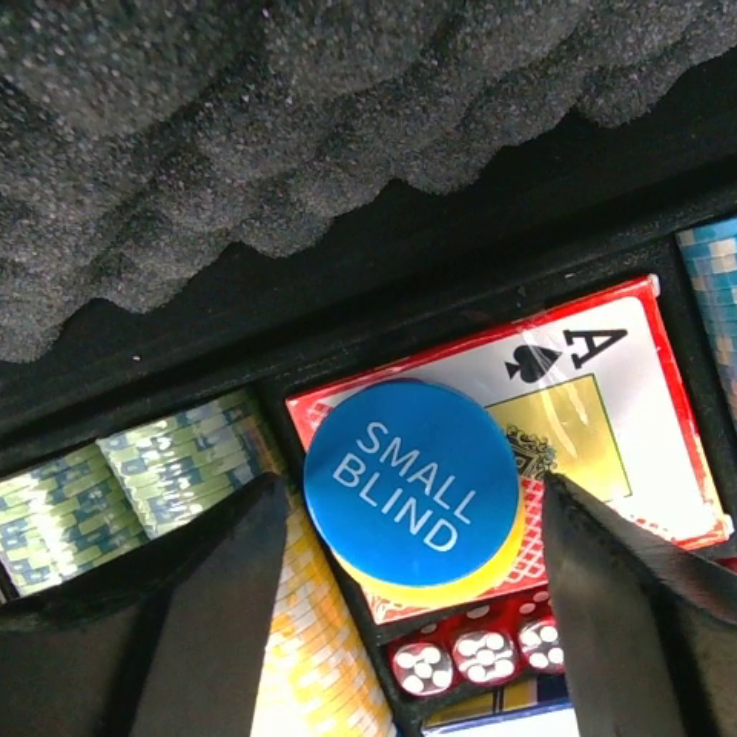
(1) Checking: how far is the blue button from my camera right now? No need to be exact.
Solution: Roughly 15 cm from the viewpoint.
